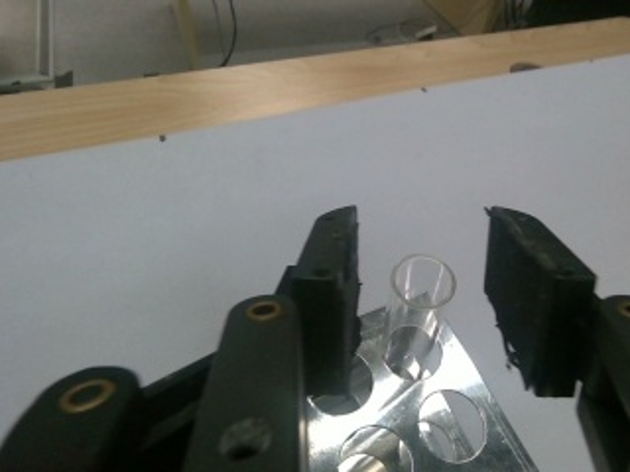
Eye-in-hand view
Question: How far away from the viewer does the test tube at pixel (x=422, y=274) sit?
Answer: Estimated at 10.1cm.

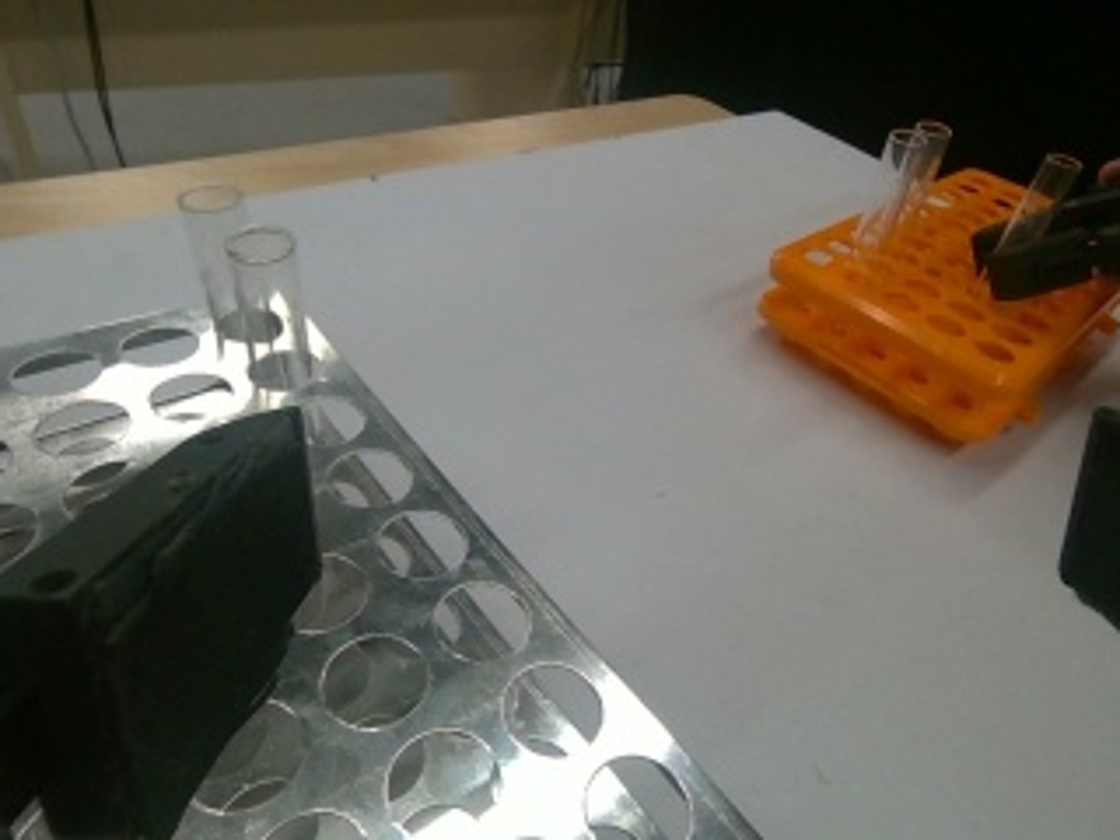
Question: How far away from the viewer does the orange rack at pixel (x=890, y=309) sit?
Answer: Estimated at 33.2cm.

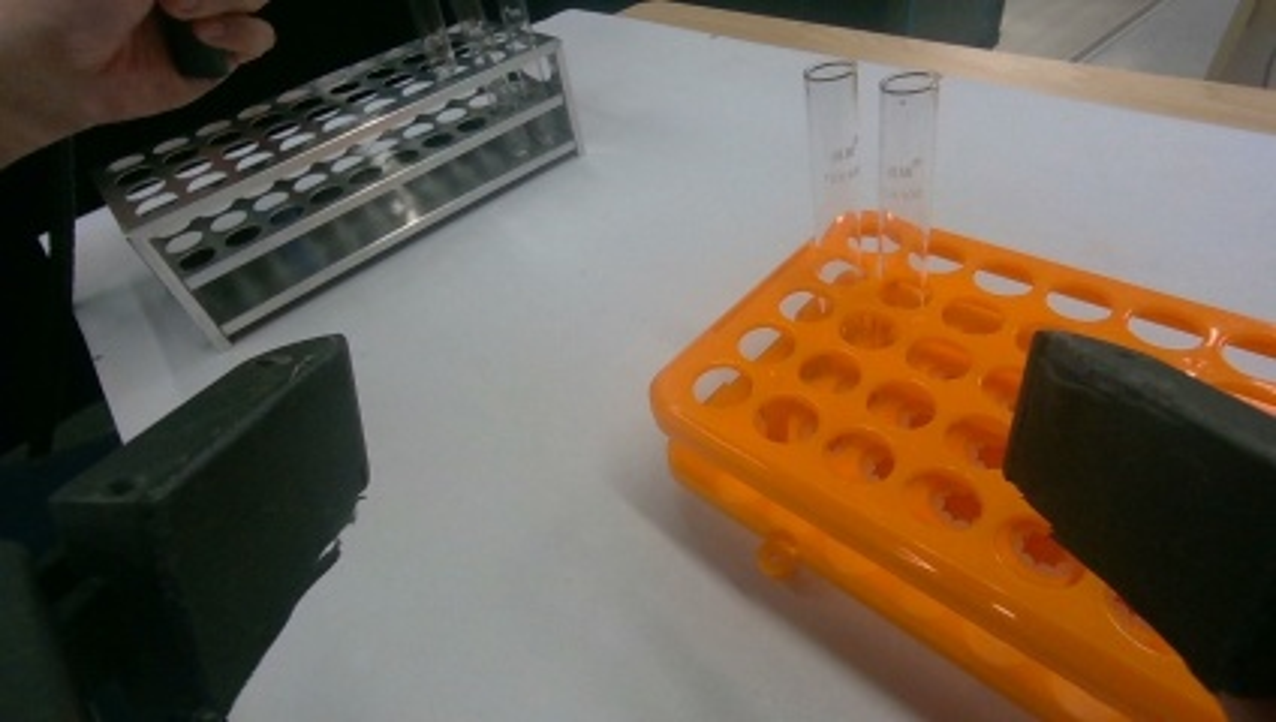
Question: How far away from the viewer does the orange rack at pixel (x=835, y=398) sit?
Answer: Estimated at 18.6cm.

